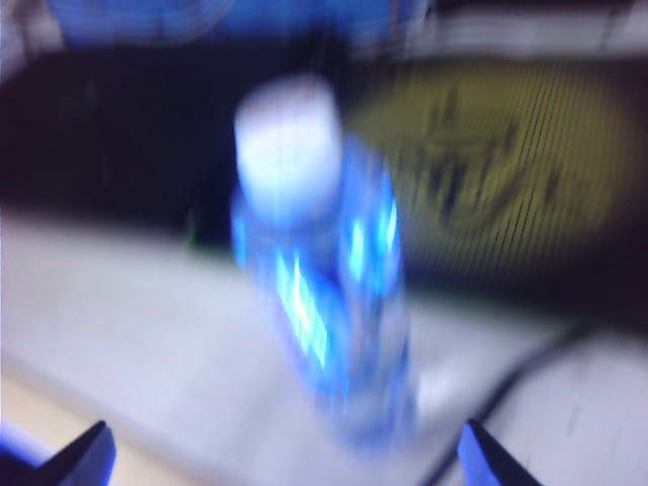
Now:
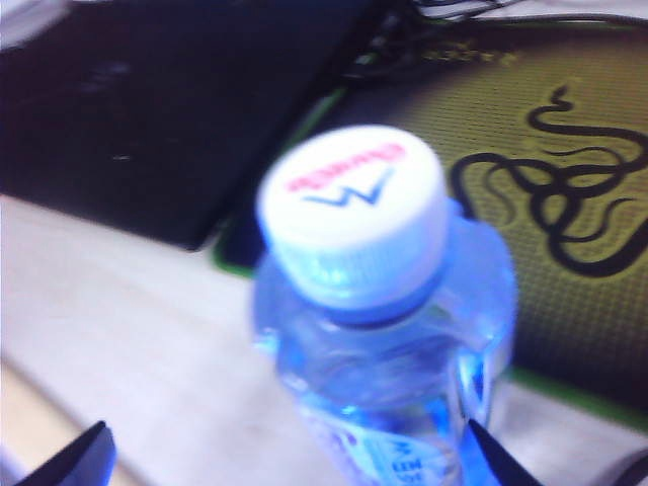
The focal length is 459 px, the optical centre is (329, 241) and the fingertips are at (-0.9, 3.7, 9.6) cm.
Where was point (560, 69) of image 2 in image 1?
[451, 85]
